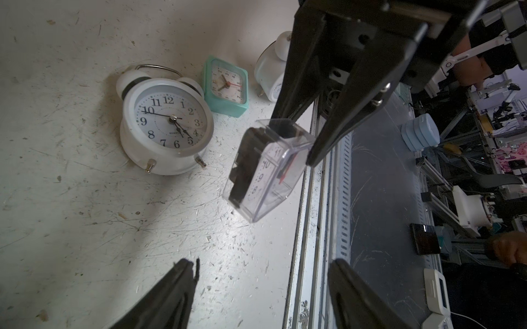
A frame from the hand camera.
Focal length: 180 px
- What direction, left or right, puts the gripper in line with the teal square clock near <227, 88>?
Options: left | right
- left
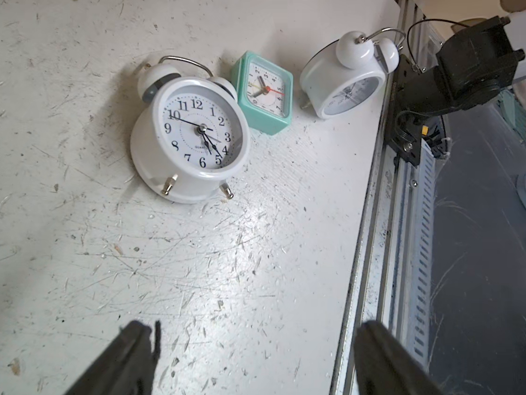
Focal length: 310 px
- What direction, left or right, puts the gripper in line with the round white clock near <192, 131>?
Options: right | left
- left
